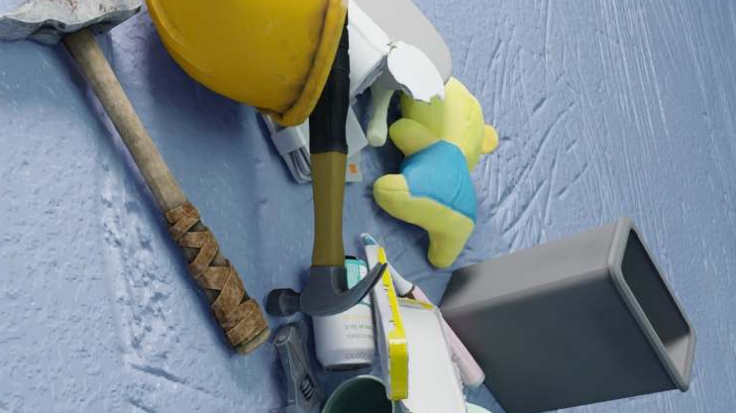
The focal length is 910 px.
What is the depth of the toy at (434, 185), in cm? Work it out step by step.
Endpoints: (474, 96), (428, 261)
Physical span ≈ 19.0 cm
Span in pixels = √((474 − 428)² + (261 − 96)²) = 171 px
Distance from the camera = focal length × physical span / span in pixels = 910 × 19.0 / 171 = 101.1 cm
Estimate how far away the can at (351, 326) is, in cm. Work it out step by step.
Endpoints: (348, 257), (360, 369)
Physical span ≈ 10.4 cm
Span in pixels = √((360 − 348)² + (369 − 257)²) = 113 px
Distance from the camera = focal length × physical span / span in pixels = 910 × 10.4 / 113 = 83.8 cm
